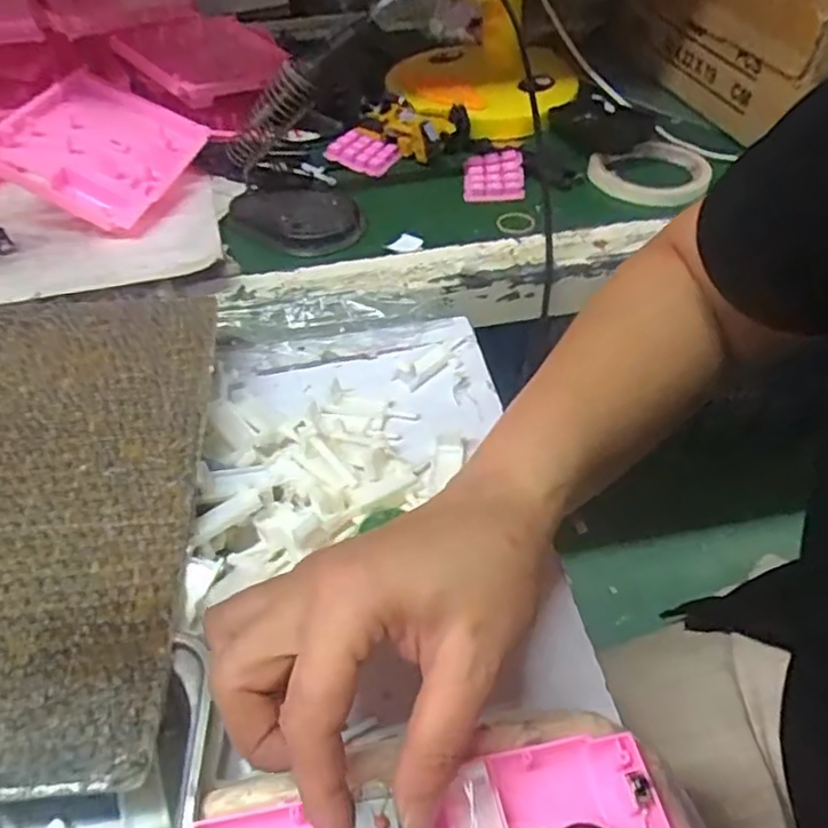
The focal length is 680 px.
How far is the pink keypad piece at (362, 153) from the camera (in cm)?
62.9
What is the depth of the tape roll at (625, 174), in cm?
59.2
